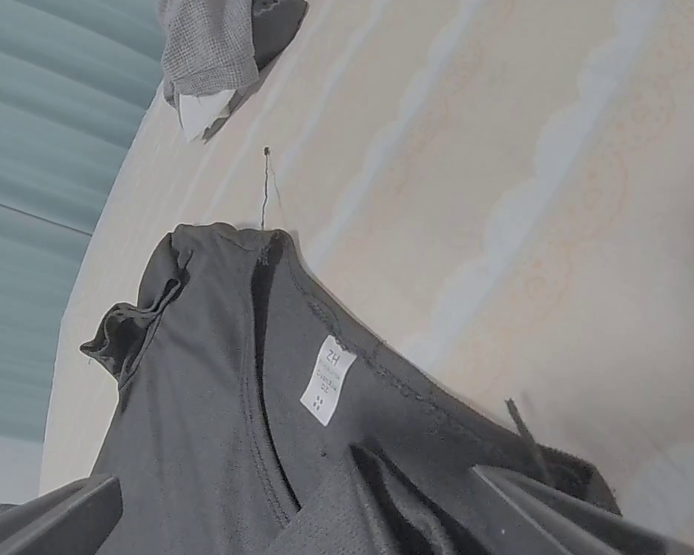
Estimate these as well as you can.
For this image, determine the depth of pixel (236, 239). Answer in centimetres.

22.0

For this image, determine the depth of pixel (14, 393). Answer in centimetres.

175.8

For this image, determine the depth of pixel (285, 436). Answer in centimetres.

15.9

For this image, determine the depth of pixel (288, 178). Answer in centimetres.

22.3

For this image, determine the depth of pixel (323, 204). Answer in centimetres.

18.9

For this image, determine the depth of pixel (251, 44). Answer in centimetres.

28.1

